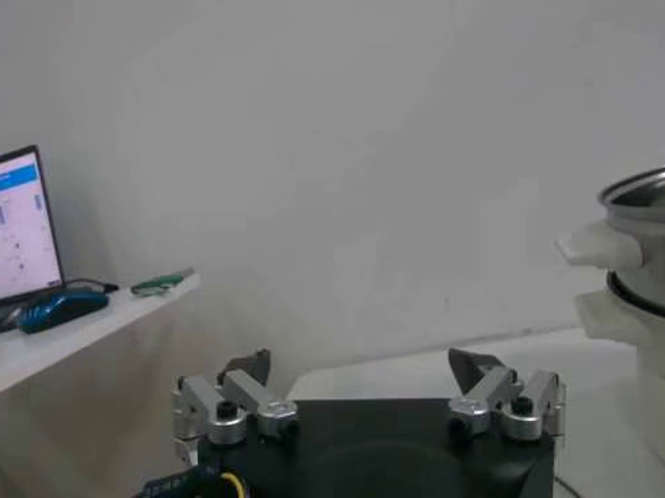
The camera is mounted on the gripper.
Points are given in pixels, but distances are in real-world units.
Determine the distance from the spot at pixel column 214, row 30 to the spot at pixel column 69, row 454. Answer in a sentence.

The spot at pixel column 214, row 30 and the spot at pixel column 69, row 454 are 87.8 cm apart.

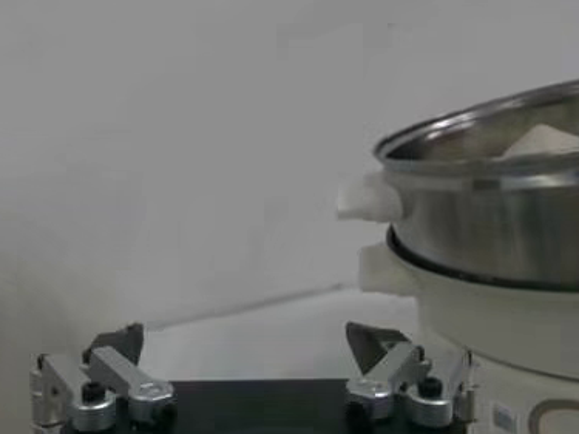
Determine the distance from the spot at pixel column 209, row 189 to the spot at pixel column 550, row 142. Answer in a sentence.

The spot at pixel column 209, row 189 and the spot at pixel column 550, row 142 are 41.2 cm apart.

